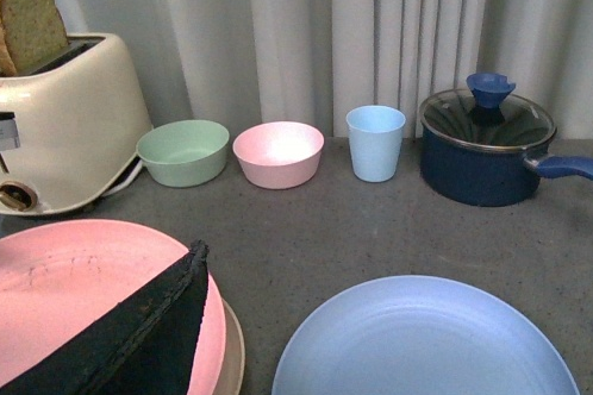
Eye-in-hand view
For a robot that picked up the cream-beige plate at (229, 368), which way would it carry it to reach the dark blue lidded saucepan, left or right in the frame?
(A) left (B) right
B
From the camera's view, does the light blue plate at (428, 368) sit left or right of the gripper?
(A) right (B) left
A
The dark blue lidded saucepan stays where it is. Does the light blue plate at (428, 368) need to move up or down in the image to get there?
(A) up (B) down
A
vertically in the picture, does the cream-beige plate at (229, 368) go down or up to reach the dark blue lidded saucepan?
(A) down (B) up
B
